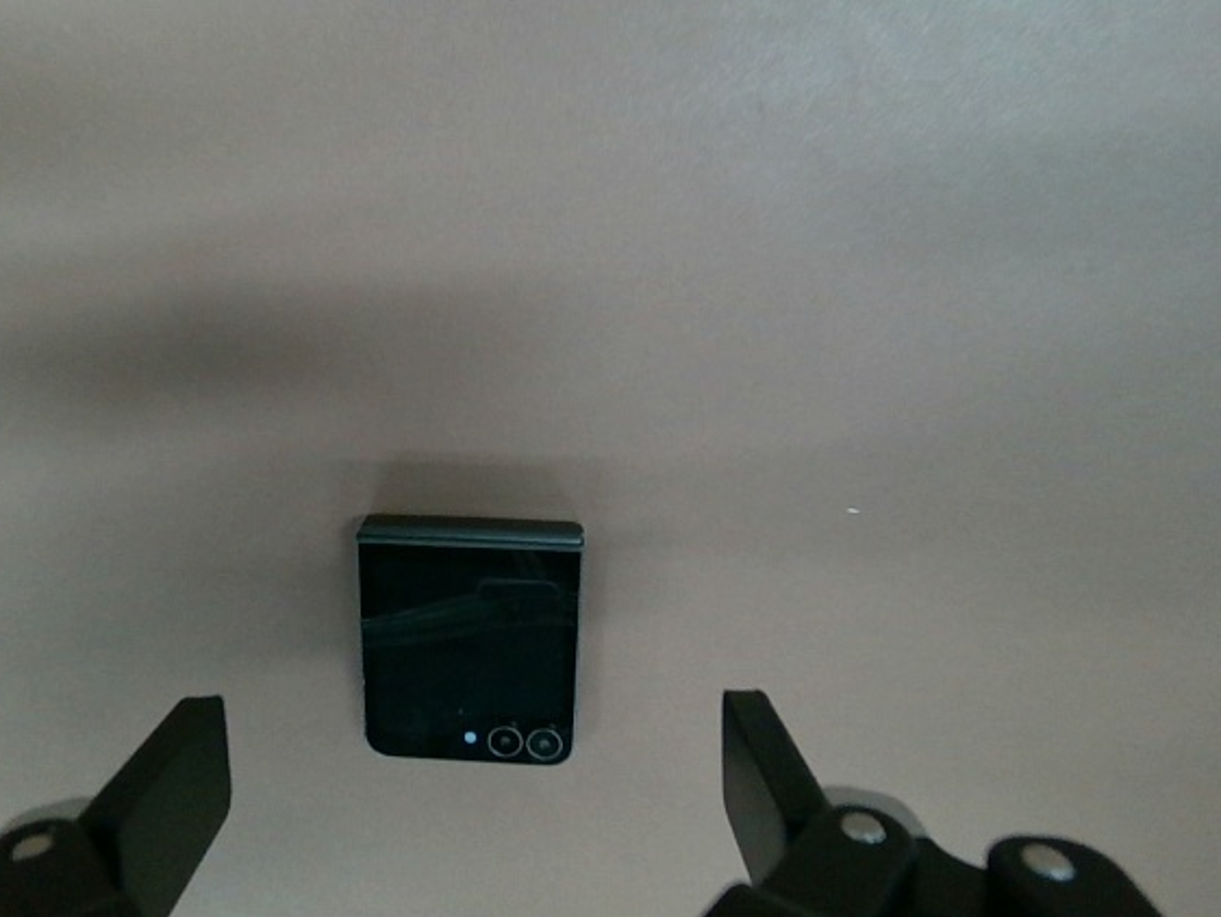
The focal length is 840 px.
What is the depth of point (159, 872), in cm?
12.1
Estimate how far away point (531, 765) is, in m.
0.298
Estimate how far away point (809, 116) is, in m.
0.241
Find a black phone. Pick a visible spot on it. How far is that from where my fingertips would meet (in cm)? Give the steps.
Where the fingertips would meet: at (475, 709), depth ~ 16.4 cm
Black phone: at (470, 600), depth ~ 26.5 cm
Forward = object depth - fingertip depth = 26.5 - 16.4 = 10.1 cm
Right of the fingertips ~ -0.8 cm
Down from the fingertips ~ 0.3 cm
Straight-line distance = sqrt(forward**2 + right**2 + down**2) = sqrt(10.1**2 + (-0.8)**2 + 0.3**2) = 10.1 cm
